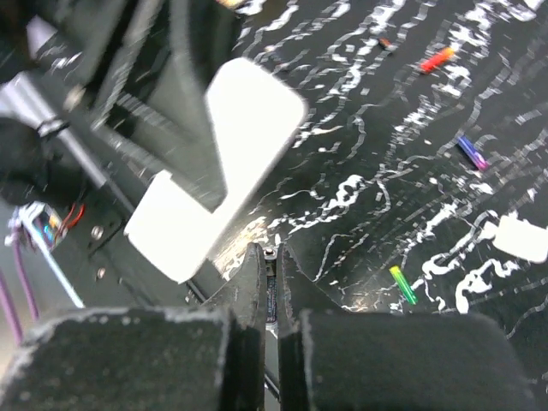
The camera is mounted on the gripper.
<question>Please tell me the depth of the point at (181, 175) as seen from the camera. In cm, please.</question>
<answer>18.9 cm.</answer>
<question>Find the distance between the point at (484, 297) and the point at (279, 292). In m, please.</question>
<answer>It comes to 0.349 m.</answer>
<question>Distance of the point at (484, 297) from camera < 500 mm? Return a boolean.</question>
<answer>True</answer>
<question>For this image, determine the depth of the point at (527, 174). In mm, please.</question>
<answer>372 mm from the camera.</answer>
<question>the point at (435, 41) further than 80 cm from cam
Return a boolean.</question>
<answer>False</answer>
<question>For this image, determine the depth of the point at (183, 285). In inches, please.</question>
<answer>16.4 in or so.</answer>
